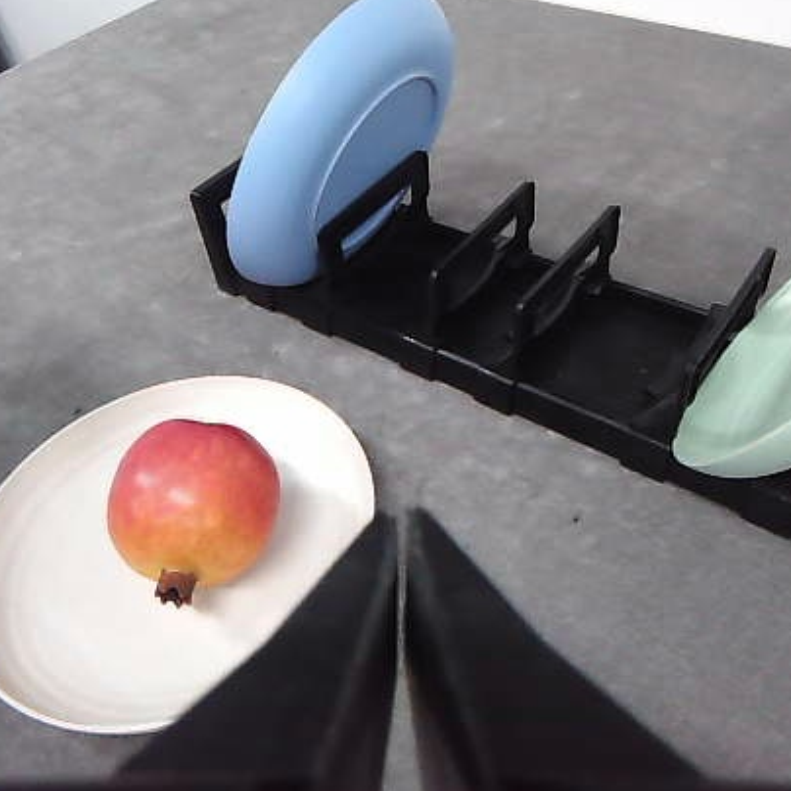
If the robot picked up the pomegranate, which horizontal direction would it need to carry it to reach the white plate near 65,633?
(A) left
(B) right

A

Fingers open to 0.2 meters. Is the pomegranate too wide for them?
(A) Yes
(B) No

B

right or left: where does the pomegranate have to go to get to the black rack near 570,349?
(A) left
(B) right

B

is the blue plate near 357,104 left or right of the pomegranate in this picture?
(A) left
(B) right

B

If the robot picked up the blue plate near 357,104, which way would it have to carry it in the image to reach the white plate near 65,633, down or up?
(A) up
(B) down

B

